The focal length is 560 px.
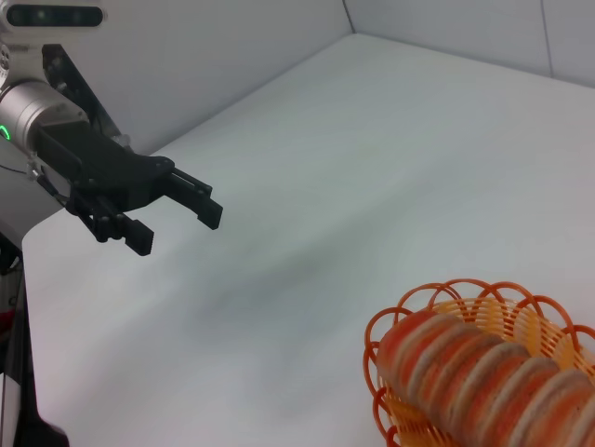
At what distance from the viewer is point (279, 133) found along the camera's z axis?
749 millimetres

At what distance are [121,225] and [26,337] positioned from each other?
0.349 metres

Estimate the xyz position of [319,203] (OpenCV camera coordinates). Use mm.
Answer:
(16, -22, 582)

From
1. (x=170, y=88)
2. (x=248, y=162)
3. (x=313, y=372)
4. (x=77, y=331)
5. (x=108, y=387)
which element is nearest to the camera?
(x=313, y=372)

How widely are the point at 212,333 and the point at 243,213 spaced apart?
174mm

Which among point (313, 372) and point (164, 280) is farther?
point (164, 280)

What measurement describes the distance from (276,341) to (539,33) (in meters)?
0.405

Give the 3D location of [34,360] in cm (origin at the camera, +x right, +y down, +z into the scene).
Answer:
(-26.9, 13.6, 56.9)

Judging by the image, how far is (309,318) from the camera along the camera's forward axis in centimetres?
45.8

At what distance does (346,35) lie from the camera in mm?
929

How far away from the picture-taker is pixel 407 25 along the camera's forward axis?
2.547 ft

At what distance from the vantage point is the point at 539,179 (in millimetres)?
474

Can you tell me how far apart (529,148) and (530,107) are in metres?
0.071

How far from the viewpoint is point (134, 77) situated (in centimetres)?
81.6

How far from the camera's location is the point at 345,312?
0.446 metres

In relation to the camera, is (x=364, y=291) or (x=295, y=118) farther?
(x=295, y=118)

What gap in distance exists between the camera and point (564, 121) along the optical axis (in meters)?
0.520

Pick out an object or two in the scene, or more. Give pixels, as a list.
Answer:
- basket [379, 337]
